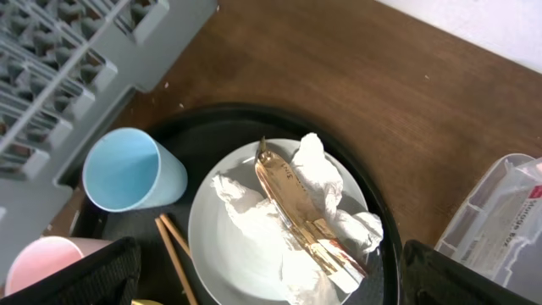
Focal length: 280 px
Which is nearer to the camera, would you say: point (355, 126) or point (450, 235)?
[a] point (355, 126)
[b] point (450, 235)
b
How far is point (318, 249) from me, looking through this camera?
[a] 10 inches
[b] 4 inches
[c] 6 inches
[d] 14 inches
a
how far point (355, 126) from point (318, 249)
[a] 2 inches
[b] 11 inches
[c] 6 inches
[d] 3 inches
c
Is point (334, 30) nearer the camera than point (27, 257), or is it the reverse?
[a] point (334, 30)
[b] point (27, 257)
b
